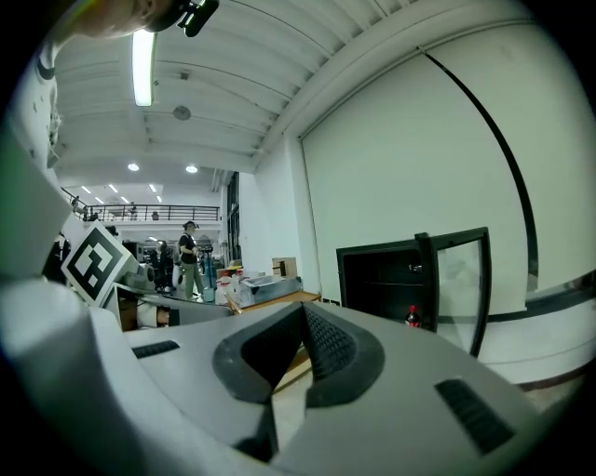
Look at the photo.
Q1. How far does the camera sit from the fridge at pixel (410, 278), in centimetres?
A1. About 59 cm.

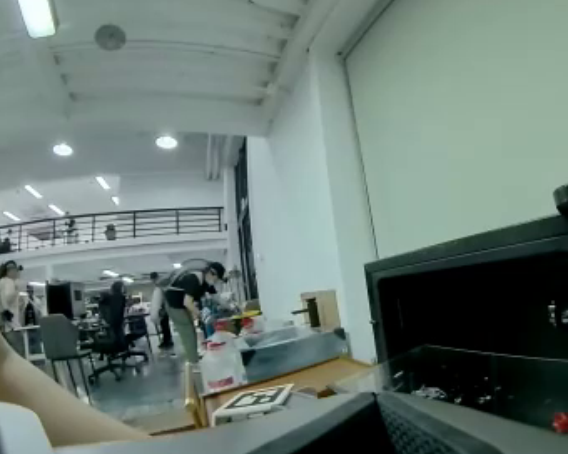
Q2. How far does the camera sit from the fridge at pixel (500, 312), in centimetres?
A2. About 39 cm.

